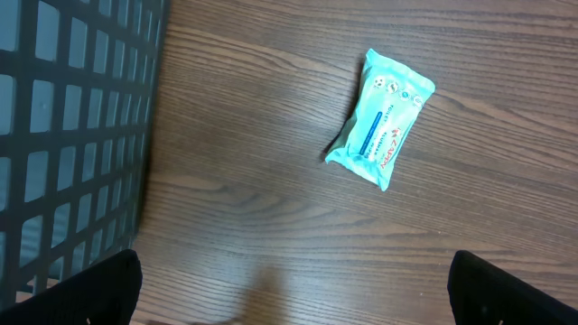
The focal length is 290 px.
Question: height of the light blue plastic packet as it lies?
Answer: I'd say 1.3 inches.

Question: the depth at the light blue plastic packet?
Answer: About 11.9 inches from the camera.

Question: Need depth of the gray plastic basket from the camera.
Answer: Estimated at 6.8 inches.

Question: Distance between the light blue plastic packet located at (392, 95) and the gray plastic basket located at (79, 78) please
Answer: I get 10.4 inches.

